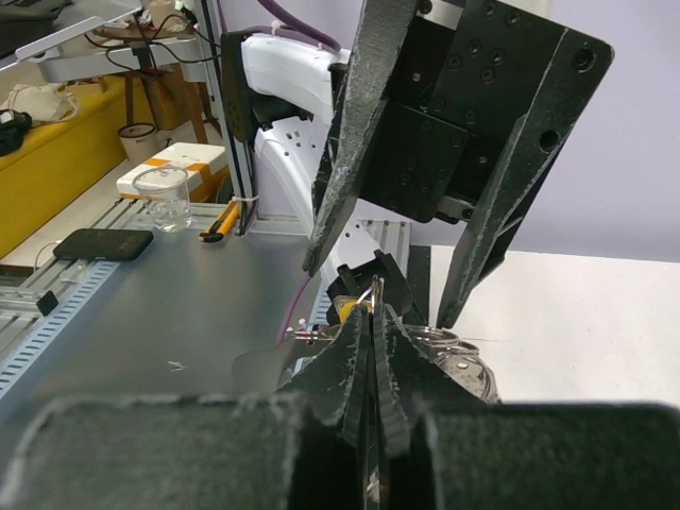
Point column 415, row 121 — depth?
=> around 20.5 cm
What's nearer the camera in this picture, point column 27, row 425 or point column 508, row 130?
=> point column 508, row 130
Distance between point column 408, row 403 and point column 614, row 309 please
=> around 67.7 cm
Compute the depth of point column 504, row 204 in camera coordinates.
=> around 16.8 cm
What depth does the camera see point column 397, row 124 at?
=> around 20.8 cm
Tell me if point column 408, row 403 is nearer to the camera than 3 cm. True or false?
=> false
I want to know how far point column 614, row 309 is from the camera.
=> around 62.6 cm
